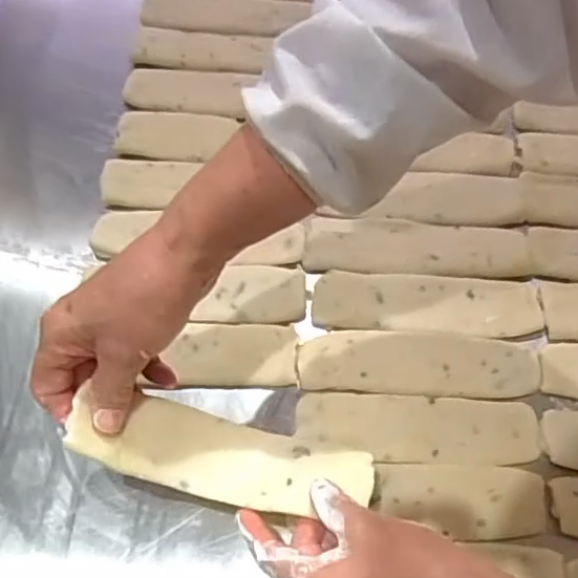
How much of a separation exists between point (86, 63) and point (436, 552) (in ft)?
2.02

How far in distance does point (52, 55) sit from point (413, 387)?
51.8 cm

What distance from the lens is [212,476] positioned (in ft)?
1.36

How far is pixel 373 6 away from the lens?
0.31 meters

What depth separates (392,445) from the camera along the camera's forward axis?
0.48m

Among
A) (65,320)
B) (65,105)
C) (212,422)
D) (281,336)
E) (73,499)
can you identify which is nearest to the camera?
(65,320)

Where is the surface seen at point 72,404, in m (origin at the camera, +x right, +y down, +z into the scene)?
(-0.128, 0.070, 0.394)

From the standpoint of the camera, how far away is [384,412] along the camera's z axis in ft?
1.62

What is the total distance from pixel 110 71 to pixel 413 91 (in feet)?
1.57

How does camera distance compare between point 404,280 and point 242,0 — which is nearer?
point 404,280

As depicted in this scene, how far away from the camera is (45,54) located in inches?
28.26

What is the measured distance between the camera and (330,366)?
0.51m

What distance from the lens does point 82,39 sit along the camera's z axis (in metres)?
0.74

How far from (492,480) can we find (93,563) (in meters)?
0.29

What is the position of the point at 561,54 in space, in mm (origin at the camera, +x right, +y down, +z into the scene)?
(126, -108, 297)

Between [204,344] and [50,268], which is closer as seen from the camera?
[204,344]

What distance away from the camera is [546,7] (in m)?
0.29

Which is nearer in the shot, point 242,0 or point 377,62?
point 377,62

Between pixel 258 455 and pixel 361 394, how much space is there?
0.371 feet

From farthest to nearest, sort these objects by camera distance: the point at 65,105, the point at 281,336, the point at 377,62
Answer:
the point at 65,105 > the point at 281,336 > the point at 377,62

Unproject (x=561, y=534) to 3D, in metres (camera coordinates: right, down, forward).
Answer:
(0.197, 0.178, 0.439)

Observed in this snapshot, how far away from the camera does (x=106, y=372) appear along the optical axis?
381 millimetres

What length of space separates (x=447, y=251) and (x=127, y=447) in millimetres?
317
